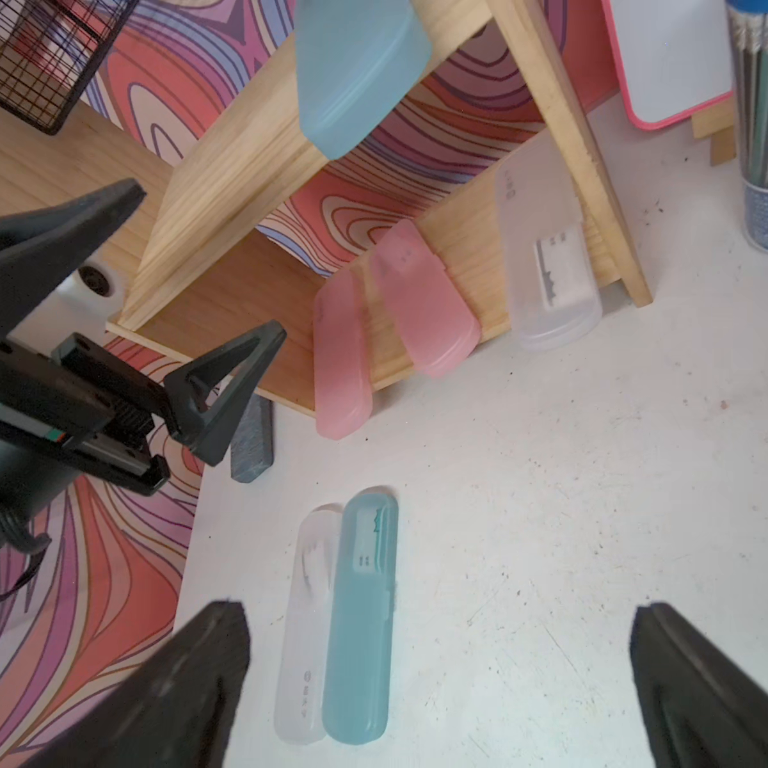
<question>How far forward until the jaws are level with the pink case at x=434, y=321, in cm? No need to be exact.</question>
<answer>36</answer>
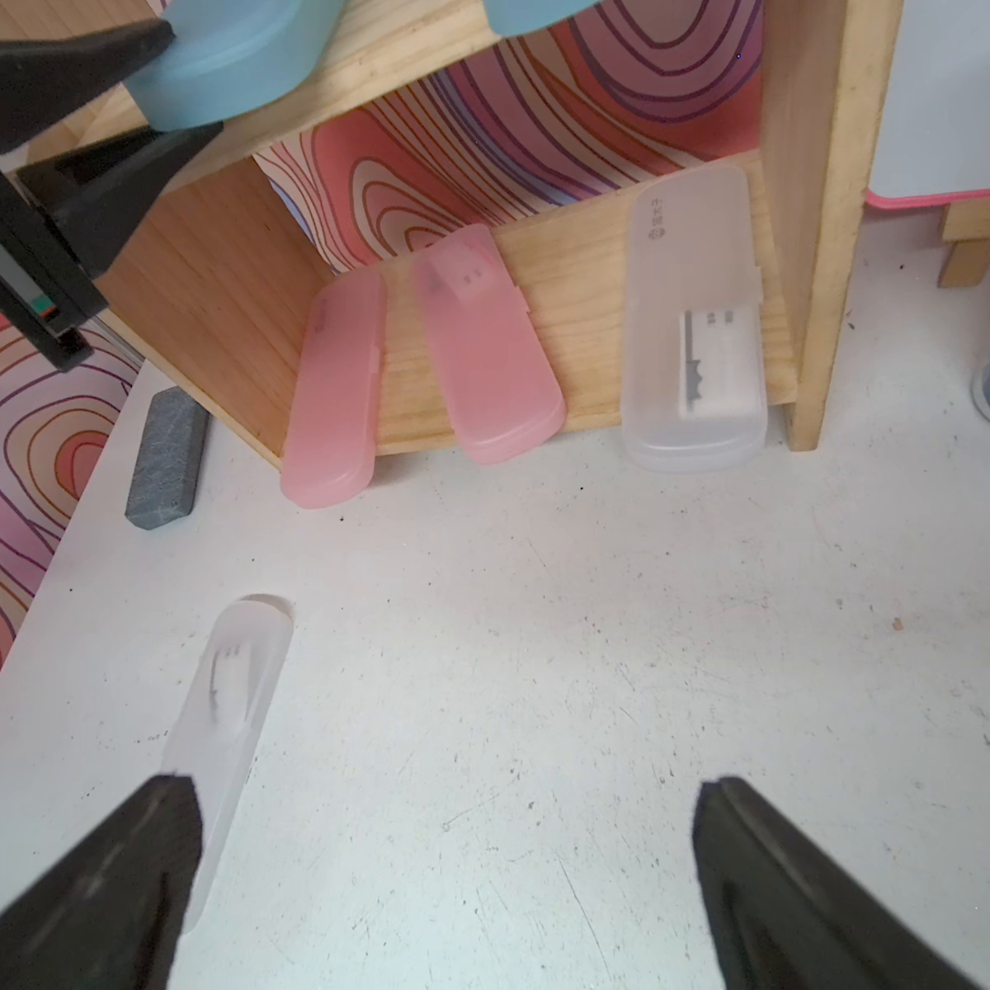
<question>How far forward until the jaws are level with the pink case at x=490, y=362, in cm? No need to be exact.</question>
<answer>33</answer>
